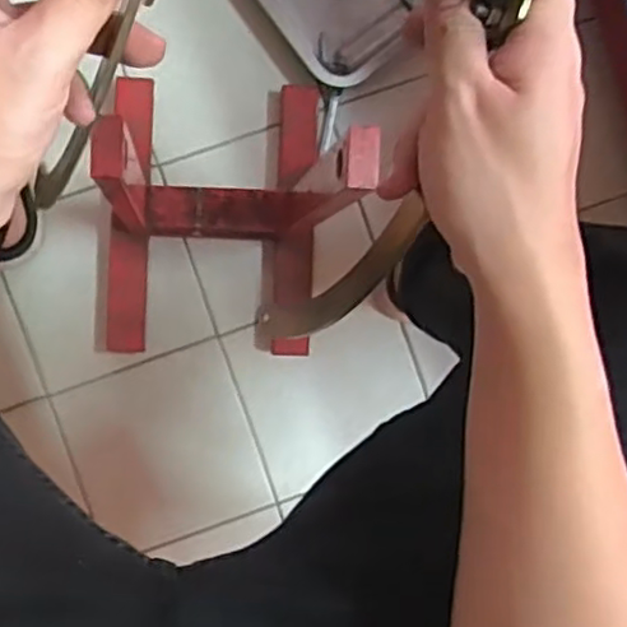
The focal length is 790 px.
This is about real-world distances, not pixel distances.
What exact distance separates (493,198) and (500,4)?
0.076 metres

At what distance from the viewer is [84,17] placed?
247 mm

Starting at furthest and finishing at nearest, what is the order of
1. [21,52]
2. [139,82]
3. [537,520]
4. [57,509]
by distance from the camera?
1. [139,82]
2. [57,509]
3. [537,520]
4. [21,52]

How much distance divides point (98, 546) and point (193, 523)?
485 millimetres

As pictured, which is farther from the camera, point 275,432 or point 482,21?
point 275,432

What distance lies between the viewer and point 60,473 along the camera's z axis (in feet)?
2.767

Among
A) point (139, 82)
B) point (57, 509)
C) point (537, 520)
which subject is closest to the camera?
point (537, 520)

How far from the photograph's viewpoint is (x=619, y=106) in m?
0.866

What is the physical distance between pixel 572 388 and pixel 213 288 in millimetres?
603

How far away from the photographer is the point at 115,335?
0.823 metres

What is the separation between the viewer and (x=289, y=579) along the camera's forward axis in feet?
1.288

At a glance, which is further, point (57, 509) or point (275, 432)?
point (275, 432)

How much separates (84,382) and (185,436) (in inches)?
4.97

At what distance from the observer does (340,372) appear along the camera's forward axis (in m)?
0.874

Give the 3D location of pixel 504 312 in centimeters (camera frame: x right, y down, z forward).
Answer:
(6.7, 0.0, 29.0)

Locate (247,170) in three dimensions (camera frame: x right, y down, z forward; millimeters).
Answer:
(-75, -156, 858)

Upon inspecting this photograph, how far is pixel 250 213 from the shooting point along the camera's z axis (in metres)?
0.755

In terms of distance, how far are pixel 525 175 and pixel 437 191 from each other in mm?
31

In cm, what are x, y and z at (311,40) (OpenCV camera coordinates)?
(-0.6, -29.3, 85.4)

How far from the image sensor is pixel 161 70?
0.864 m

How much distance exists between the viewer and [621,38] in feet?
2.685

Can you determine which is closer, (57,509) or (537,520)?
(537,520)

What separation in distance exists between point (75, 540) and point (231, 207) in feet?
1.414
